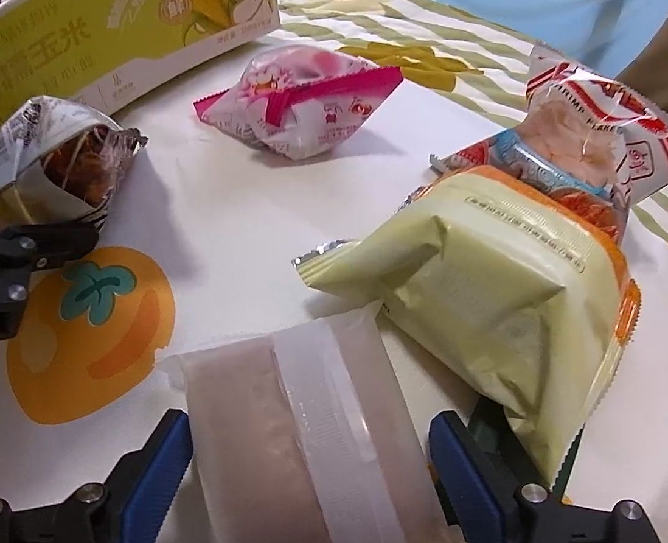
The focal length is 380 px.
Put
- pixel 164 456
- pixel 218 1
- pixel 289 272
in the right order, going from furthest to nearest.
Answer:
pixel 218 1 → pixel 289 272 → pixel 164 456

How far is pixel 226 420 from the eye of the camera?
92 mm

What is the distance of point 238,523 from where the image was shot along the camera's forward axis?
0.08 m

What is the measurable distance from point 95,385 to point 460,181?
0.531 ft

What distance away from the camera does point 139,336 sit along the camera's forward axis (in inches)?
5.46

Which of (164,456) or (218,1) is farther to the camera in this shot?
(218,1)

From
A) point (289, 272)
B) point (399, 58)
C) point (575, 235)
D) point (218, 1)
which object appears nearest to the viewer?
point (575, 235)

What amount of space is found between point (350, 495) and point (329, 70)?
0.636 feet

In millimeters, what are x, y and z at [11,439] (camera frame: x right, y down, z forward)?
(-141, 69, 104)

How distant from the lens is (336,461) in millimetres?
83

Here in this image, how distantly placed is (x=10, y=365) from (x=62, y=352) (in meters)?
0.04

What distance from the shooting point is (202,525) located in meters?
0.10

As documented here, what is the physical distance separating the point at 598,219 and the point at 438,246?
0.282 ft

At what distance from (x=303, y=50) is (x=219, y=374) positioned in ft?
0.59

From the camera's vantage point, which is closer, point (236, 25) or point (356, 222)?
point (356, 222)

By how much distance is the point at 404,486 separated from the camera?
3.28 inches

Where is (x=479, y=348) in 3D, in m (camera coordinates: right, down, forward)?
(0.044, 0.022, 0.105)

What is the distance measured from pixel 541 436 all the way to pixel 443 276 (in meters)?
0.06

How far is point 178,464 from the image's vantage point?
8.5 centimetres

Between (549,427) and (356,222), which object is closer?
(549,427)

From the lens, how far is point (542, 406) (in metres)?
0.09

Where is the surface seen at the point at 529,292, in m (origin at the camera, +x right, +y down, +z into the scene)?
(0.054, 0.004, 0.093)

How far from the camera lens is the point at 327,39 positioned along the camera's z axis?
28.85 inches
